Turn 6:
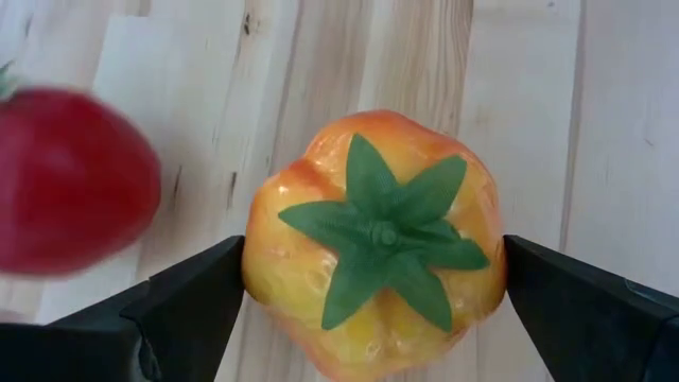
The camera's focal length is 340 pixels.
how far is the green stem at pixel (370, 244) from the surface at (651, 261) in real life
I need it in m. approximately 0.110 meters
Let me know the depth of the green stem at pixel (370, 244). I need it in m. approximately 0.075 meters
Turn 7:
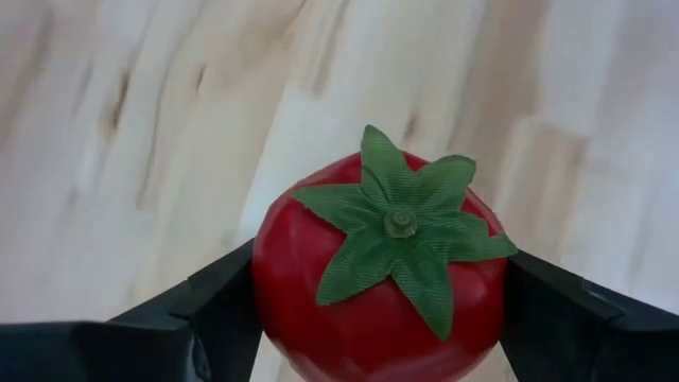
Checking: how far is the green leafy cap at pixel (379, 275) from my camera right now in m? approximately 0.067 meters
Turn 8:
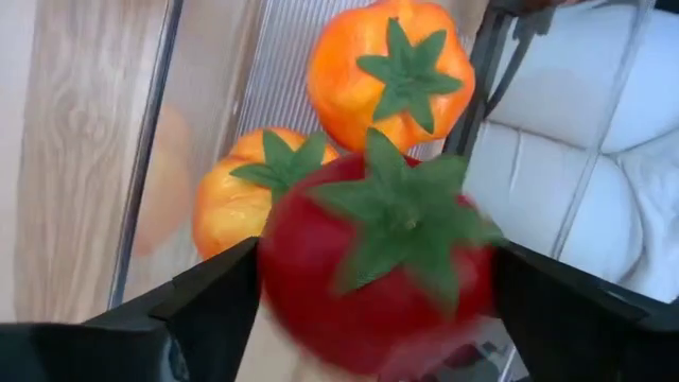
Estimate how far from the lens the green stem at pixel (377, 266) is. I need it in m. approximately 0.073 meters
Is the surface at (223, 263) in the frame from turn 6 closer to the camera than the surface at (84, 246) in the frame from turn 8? yep
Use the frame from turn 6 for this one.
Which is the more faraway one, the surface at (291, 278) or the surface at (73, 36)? the surface at (73, 36)
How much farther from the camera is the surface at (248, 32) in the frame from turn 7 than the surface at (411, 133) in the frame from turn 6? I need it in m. 0.099 meters
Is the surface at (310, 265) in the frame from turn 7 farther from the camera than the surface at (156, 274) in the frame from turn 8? nope
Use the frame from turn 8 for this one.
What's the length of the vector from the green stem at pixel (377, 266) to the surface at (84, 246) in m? approximately 0.190 meters
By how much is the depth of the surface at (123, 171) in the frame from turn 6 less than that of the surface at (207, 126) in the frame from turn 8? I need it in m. 0.080 meters
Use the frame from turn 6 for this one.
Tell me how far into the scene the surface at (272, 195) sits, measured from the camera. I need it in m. approximately 0.085 meters
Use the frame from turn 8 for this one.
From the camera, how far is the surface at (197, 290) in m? approximately 0.070 meters
